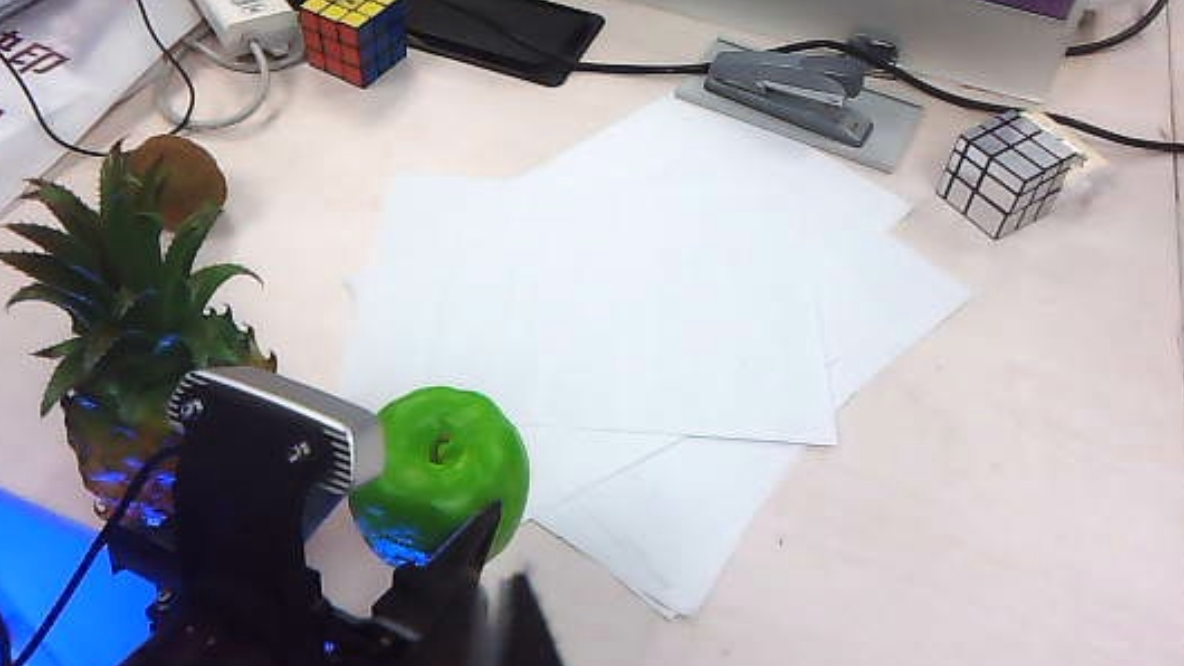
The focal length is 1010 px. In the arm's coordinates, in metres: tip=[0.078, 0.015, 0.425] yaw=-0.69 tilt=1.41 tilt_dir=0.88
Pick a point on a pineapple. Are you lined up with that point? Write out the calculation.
Pineapple: at (128, 307)
Spot straight below the gripper: below the picture
Offset right in the picture ≈ -0.173 m
Offset up in the picture ≈ 0.229 m
Picture right, in the arm's axes = (cos(yaw), sin(yaw)) = (cos(-0.69), sin(-0.69)) = (0.771, -0.637)
Picture up, in the arm's axes = (-sin(yaw), cos(yaw)) = (0.637, 0.771)
Move = offset right × picture right + offset up × picture up = -0.173 × (0.771, -0.637) + 0.229 × (0.637, 0.771) = (0.012, 0.287) m
New position = tip + move = (0.078, 0.015) + (0.012, 0.287) = (0.090, 0.302) m
Distance to move = √(0.012² + 0.287²) = 0.287 m
Lined up (within 0.02 m)? 0.287 ≥ 0.02, so no
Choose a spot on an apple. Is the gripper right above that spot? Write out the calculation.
Apple: at (443, 470)
Spot straight below the gripper: below the picture
Offset right in the picture ≈ -0.045 m
Offset up in the picture ≈ 0.201 m
Picture right, in the arm's axes = (cos(yaw), sin(yaw)) = (cos(-0.69), sin(-0.69)) = (0.771, -0.637)
Picture up, in the arm's axes = (-sin(yaw), cos(yaw)) = (0.637, 0.771)
Move = offset right × picture right + offset up × picture up = -0.045 × (0.771, -0.637) + 0.201 × (0.637, 0.771) = (0.093, 0.184) m
New position = tip + move = (0.078, 0.015) + (0.093, 0.184) = (0.171, 0.199) m
Distance to move = √(0.093² + 0.184²) = 0.206 m
Lined up (within 0.02 m)? 0.206 ≥ 0.02, so no
